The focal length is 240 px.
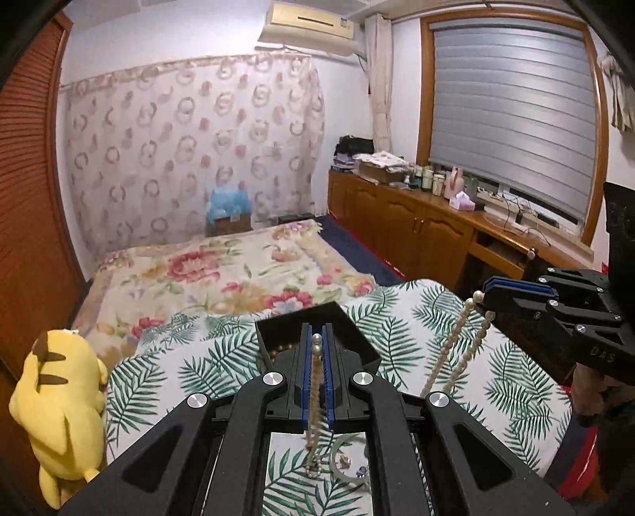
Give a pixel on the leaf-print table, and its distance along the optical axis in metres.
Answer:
(496, 381), 0.291 metres

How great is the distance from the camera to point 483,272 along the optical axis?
130.5 centimetres

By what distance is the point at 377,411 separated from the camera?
62 millimetres

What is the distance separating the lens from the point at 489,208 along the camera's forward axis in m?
1.350

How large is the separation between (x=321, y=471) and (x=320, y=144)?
7.610 ft

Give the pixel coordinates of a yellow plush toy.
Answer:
(64, 401)

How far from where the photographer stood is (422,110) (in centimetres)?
156.5

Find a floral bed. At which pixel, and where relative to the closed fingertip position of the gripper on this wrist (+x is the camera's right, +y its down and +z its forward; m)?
(222, 274), offset (-0.424, -0.019, 0.903)

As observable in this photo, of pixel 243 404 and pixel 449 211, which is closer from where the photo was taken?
pixel 243 404

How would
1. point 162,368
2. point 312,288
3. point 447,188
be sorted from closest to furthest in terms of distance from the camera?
point 162,368
point 312,288
point 447,188

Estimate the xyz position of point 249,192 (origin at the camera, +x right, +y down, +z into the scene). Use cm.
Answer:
(-59.8, -68.3, 199.5)

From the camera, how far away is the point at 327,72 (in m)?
1.720

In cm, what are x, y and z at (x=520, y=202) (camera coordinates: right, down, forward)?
(135.1, -45.8, 116.6)

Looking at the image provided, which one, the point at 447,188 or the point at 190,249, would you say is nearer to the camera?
the point at 190,249

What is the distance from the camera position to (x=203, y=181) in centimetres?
175.7

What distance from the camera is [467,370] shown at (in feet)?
1.045

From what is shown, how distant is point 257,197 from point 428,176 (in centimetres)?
144.9

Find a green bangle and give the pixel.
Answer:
[340, 466]

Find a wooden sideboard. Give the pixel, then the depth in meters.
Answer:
(433, 230), 1.403 meters

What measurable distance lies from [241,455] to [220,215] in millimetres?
2001

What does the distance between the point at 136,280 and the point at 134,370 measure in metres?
0.840

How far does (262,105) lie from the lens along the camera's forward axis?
166.4 cm

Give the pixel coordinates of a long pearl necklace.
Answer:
[316, 381]
